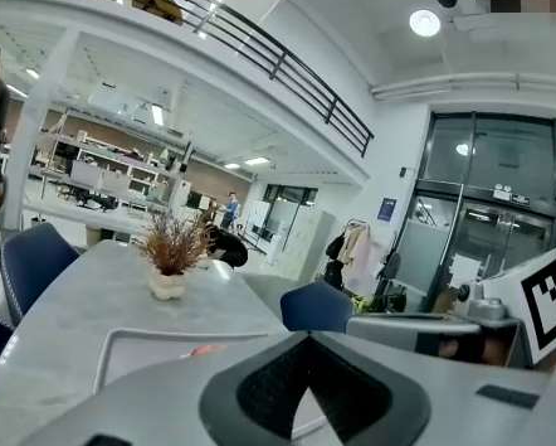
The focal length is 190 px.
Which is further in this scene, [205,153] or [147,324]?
[205,153]

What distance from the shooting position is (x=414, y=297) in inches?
105.15

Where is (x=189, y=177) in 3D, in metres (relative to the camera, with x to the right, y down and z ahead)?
(-2.941, -1.534, 6.121)

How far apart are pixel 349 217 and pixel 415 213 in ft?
4.566

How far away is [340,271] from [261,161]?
3.207 m

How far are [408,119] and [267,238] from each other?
489.0 cm

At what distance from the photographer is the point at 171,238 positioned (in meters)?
0.481

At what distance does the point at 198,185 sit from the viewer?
622.6 centimetres

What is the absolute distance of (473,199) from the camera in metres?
2.214

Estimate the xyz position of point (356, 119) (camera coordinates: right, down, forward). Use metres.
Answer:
(1.598, -2.254, 3.591)

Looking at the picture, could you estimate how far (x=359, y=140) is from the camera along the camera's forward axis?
3819mm

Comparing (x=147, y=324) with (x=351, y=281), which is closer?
(x=147, y=324)

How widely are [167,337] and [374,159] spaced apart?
450.7 cm

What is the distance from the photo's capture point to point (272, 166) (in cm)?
488.2

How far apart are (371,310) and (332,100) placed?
3901 mm

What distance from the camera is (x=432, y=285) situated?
2410mm

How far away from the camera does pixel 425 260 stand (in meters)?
2.682

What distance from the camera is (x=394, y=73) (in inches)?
136.19

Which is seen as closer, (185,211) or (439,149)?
(439,149)

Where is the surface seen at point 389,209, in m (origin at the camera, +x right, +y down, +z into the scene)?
(2.112, -0.289, 3.249)

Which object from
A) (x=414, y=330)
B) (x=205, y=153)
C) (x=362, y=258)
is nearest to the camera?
(x=414, y=330)

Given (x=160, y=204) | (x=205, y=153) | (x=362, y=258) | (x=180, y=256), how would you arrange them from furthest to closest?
(x=205, y=153), (x=362, y=258), (x=160, y=204), (x=180, y=256)

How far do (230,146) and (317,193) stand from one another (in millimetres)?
2651
